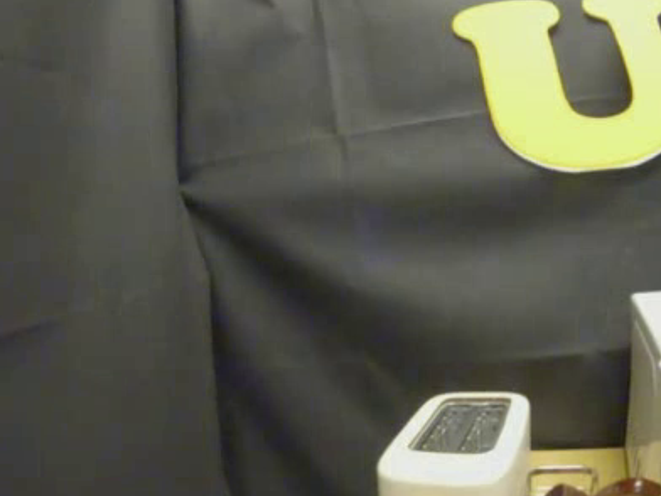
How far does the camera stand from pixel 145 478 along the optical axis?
70.0 centimetres

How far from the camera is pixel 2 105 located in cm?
59.0

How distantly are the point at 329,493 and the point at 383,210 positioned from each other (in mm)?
615

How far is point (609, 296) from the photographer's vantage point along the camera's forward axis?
742mm

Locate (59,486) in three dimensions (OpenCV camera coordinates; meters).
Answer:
(-0.343, 0.344, 0.563)

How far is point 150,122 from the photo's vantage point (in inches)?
33.47

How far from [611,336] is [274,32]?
811 mm

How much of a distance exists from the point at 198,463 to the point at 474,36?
3.010 ft

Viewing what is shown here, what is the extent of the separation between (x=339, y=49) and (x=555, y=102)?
0.371 meters

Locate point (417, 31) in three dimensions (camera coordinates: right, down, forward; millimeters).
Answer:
(150, -413, 832)

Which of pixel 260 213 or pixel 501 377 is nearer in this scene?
pixel 501 377

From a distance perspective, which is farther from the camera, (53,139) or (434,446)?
(53,139)

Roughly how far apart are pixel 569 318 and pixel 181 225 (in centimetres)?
64.9

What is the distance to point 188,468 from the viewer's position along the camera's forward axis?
0.787m

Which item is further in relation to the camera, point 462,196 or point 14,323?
point 462,196

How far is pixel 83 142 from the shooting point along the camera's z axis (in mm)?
713

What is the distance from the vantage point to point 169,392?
78.6cm

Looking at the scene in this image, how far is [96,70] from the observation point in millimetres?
751

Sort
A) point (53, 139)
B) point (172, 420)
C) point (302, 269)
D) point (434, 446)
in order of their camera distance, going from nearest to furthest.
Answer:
point (434, 446) → point (53, 139) → point (172, 420) → point (302, 269)

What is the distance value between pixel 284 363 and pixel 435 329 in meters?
0.285

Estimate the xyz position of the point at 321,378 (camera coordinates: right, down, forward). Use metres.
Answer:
(-0.014, 0.260, 0.921)

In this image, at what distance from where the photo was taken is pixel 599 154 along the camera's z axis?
2.412 ft

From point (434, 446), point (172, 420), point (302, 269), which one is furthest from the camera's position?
point (302, 269)
